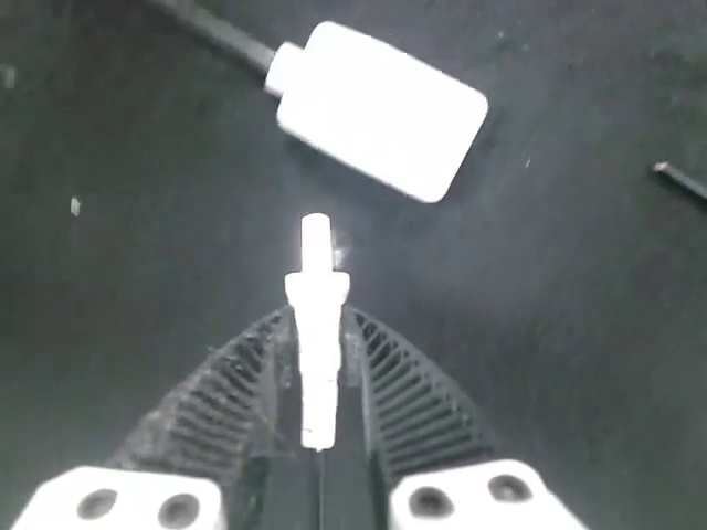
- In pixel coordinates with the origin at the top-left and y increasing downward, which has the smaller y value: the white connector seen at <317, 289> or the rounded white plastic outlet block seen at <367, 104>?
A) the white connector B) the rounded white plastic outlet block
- B
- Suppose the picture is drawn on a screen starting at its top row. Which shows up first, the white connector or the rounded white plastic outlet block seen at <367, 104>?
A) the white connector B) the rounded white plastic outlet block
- B
